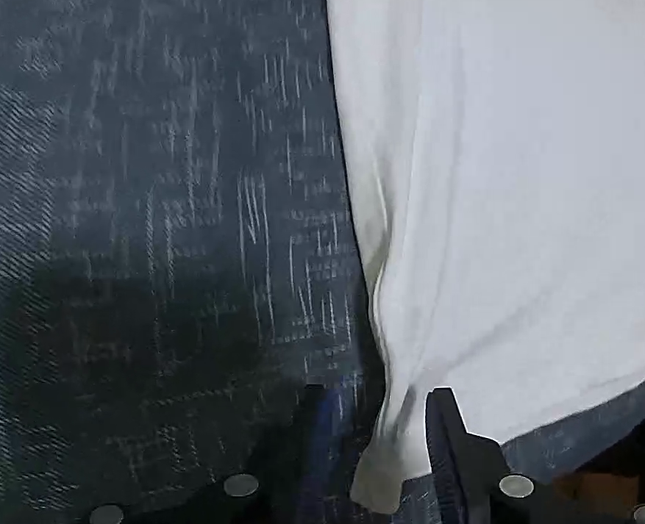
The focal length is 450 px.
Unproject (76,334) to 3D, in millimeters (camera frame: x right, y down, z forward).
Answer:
(-63, 17, 101)

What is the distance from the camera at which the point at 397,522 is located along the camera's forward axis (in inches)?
5.37

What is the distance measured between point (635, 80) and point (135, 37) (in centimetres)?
35.4

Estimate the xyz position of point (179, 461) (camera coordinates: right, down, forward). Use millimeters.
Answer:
(-39, 51, 107)

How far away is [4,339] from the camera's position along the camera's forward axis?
0.091 meters

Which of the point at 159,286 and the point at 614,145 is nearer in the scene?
the point at 159,286

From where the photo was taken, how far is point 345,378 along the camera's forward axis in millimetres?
135

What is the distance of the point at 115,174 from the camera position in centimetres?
11.0

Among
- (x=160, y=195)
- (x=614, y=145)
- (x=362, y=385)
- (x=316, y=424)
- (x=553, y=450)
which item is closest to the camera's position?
(x=316, y=424)

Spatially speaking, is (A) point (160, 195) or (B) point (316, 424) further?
(A) point (160, 195)

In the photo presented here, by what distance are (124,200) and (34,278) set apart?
0.103 ft

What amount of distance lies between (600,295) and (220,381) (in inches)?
7.77

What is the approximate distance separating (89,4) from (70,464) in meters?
0.129

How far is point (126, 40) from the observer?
11.5 centimetres

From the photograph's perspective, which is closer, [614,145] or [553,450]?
[553,450]

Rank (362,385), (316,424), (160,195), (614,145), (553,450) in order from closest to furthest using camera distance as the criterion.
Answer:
(316,424), (160,195), (362,385), (553,450), (614,145)

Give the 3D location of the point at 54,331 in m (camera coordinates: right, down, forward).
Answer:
(-0.068, 0.017, 0.099)

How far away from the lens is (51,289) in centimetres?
9.9

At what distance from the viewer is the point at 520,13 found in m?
0.212

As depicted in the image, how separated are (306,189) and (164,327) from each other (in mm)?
59

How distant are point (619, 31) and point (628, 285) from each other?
0.770 feet

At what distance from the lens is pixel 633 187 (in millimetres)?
243

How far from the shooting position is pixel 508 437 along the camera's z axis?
0.534 feet
